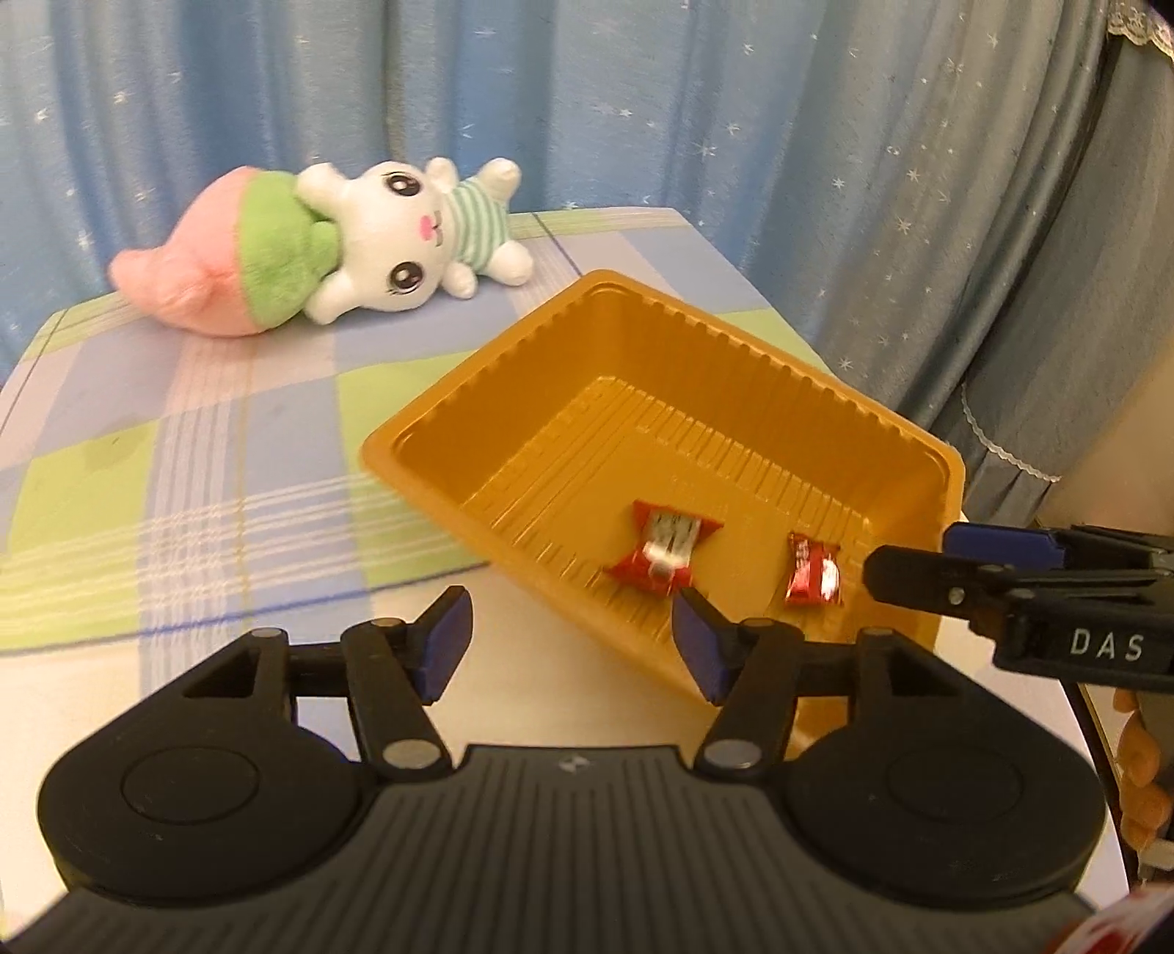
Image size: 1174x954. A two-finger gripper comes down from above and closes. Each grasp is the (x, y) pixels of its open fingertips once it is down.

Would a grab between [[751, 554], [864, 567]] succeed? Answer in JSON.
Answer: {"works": false, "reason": "blocked"}

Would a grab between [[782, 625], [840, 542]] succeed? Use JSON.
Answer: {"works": true}

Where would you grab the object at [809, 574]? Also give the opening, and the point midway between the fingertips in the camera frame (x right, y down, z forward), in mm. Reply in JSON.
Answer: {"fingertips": [[798, 630], [815, 524]], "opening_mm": 74, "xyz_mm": [133, 62, 288]}

